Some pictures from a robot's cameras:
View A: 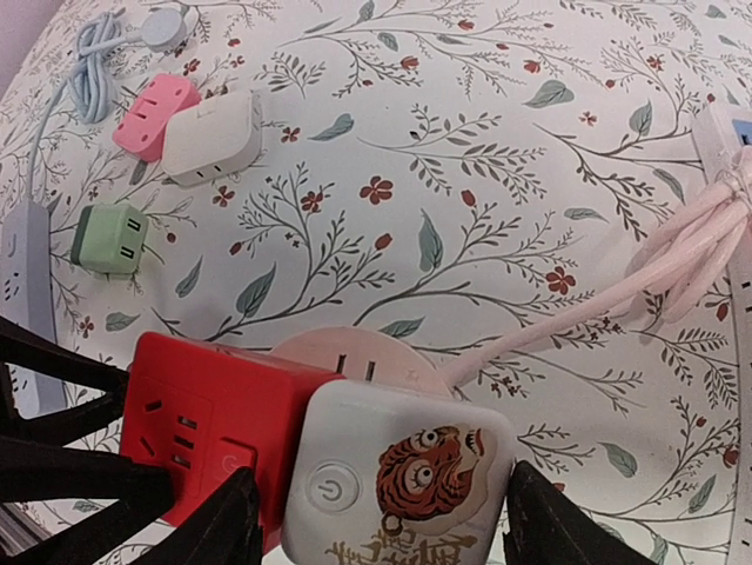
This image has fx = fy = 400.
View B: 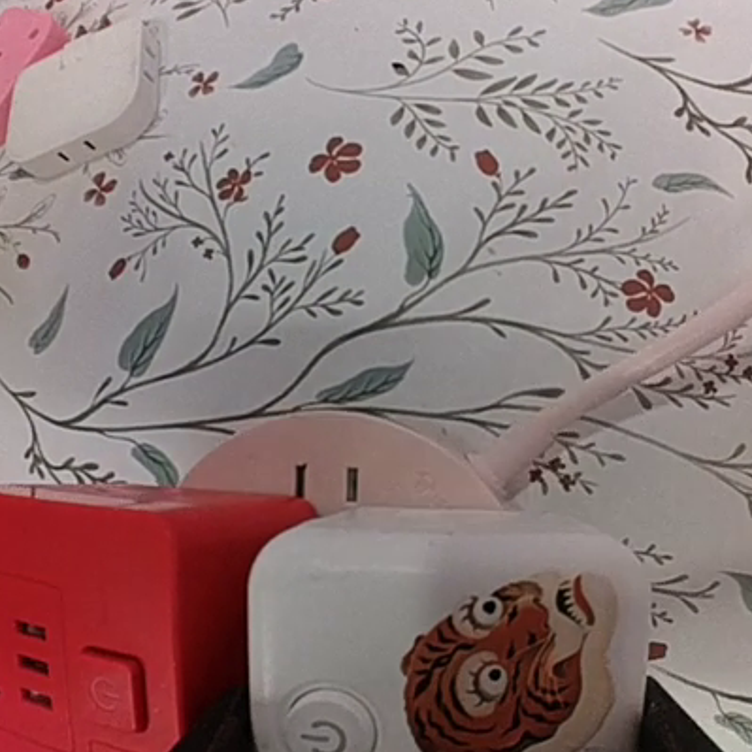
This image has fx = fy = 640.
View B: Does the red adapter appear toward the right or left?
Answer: left
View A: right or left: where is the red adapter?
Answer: left
